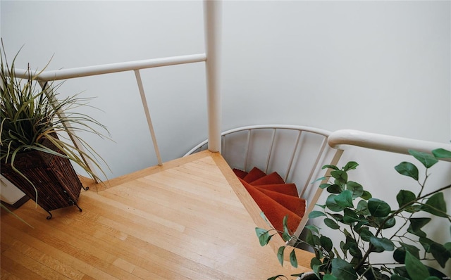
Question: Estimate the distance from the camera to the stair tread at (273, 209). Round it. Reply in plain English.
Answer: Its depth is about 1.5 meters.

